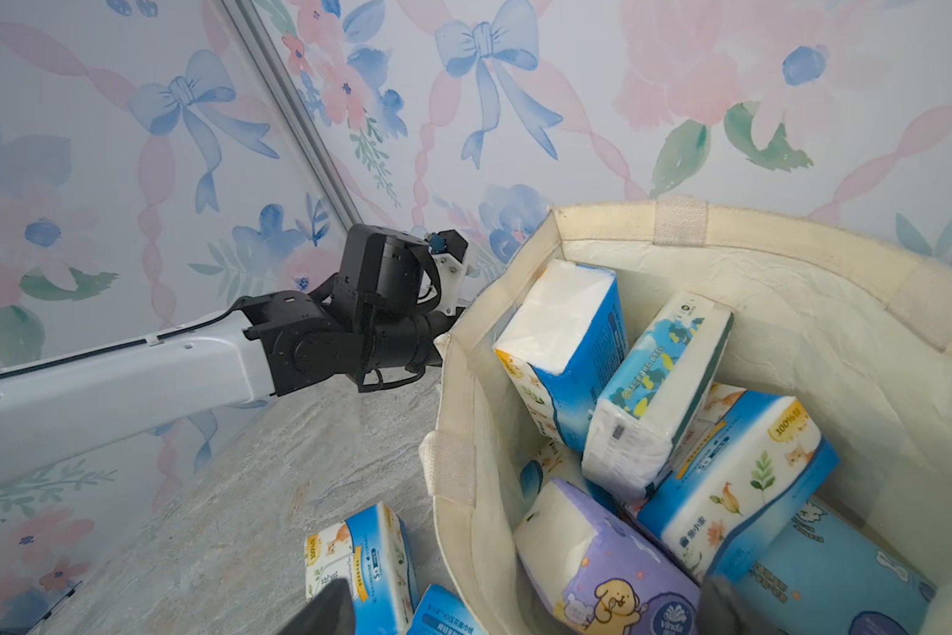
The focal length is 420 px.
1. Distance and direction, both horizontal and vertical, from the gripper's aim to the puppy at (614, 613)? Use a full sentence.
For a straight-on approach to the puppy at (614, 613), shift the end effector 42 mm to the right and 129 mm down.
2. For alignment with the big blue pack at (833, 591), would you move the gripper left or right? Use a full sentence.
To reach the big blue pack at (833, 591), the hand has to go right.
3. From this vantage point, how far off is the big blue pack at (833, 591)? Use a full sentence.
The big blue pack at (833, 591) lies at roughly 294 mm from the camera.
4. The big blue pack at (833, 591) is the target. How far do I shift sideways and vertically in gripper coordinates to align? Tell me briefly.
You'd move 207 mm to the right and 177 mm down.
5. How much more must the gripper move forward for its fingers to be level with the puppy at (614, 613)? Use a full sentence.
In the pointing direction, the distance still to close between the jaws and the puppy at (614, 613) is 86 mm.
